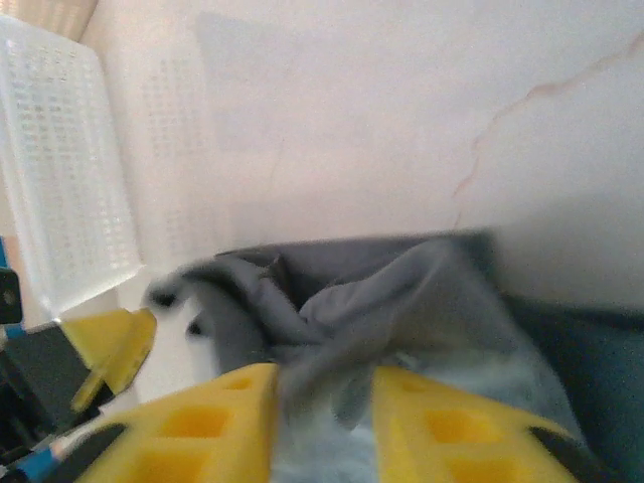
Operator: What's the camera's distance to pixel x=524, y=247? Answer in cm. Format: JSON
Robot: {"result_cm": 13.6}
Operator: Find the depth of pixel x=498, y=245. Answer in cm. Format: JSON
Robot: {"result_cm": 14.3}
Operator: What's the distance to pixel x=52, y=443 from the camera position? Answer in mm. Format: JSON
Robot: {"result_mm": 237}
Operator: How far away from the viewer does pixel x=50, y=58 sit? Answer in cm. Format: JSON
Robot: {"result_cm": 41.7}
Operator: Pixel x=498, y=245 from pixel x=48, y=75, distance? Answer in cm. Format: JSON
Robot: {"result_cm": 47.8}
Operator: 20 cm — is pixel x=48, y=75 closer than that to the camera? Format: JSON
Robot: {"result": false}
